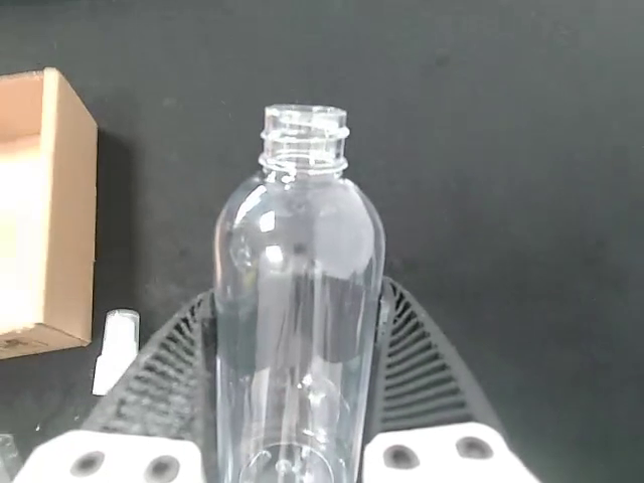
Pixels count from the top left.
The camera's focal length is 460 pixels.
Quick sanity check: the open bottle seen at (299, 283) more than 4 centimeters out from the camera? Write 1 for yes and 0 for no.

1

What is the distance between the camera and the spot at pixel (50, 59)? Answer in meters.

around 0.348 meters

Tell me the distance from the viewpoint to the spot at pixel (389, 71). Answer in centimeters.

around 32.0 centimeters

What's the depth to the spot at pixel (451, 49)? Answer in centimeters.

around 32.4 centimeters

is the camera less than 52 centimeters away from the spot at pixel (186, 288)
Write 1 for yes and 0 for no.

1

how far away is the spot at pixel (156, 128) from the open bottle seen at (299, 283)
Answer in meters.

around 0.254 meters

